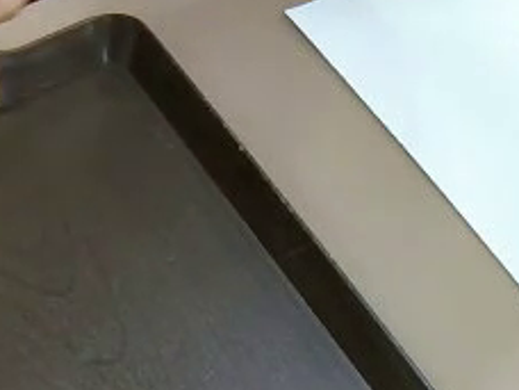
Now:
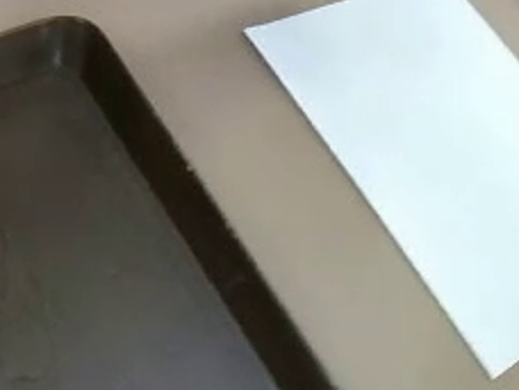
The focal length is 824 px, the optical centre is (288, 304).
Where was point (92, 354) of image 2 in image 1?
[161, 333]
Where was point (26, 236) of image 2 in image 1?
[90, 226]
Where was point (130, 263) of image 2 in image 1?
[193, 244]
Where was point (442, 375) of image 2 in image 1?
[505, 330]
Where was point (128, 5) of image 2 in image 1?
out of view
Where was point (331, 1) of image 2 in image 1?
out of view
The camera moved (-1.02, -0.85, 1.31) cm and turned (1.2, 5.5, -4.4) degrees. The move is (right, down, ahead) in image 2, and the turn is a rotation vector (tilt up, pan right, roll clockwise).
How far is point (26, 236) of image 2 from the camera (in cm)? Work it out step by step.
Match in image 1: (90, 226)
Lens distortion: too large to triangulate
Depth by eye ≈ 44.9 cm
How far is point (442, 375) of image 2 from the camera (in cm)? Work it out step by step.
Match in image 1: (505, 330)
Lens distortion: too large to triangulate
Depth by eye ≈ 50.2 cm
